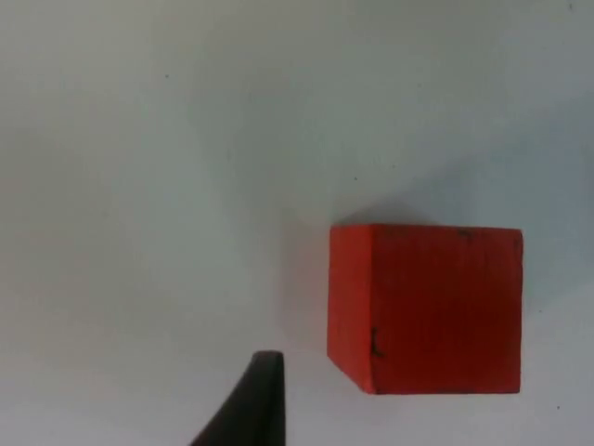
How far is point (145,59) from where the picture was taken? 0.201 m
How far is point (166,111) from where the picture was taken? 0.202 m
How far is point (407,128) from where the picture was taken? 0.217 m
How far is point (322,70) from where the picture was taken? 0.212 m
How far is point (208,392) from where the picture was taken? 0.203 m
How far is point (485,299) from where the picture was taken? 0.169 m
Distance from camera to point (443,267): does it exceed 0.27 m? Reply YES or NO. NO
If you measured straight from point (322,70) to point (208,392) with a ruler, what would you get? 0.124 m
